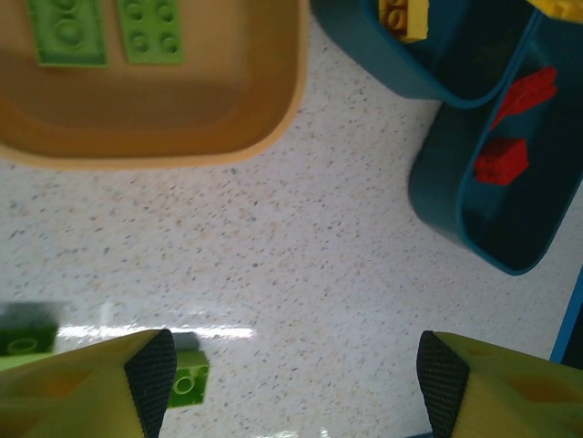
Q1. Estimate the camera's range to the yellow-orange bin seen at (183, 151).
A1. 7.2 inches

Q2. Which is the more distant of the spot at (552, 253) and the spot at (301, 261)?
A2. the spot at (552, 253)

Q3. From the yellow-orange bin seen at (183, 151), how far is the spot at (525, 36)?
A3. 10.5 inches

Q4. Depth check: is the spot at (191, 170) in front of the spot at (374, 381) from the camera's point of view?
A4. yes

